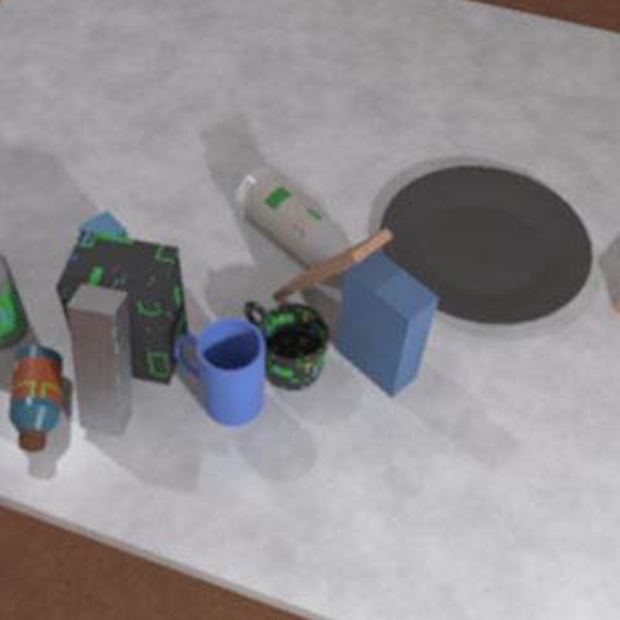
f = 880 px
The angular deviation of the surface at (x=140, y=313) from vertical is 1 deg.
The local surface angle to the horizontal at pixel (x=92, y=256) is 0 deg.
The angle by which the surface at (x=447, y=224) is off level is 0 deg.
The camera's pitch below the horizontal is 52 deg.
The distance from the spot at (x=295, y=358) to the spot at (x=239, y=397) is 125 mm.
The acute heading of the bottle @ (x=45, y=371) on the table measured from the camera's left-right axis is 84 deg.
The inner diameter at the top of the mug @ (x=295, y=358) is 75 mm.
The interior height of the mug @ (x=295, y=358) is 66 mm.
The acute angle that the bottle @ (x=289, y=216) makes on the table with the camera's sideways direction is 46 deg.
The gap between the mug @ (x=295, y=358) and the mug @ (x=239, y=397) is 7 mm.
